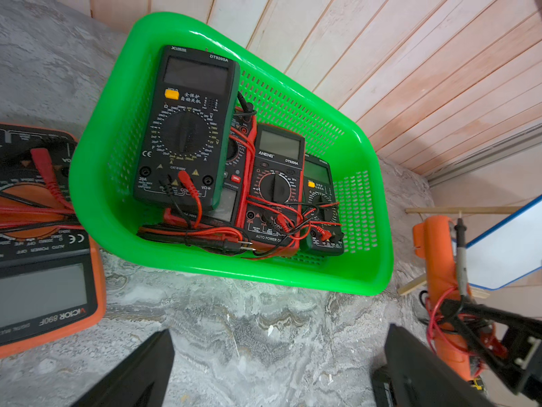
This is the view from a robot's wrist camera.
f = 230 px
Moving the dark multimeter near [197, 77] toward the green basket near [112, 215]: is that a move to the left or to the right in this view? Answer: Left.
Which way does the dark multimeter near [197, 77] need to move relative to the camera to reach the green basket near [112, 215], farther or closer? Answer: Closer.
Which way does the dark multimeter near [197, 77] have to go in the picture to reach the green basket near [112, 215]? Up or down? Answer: Down.
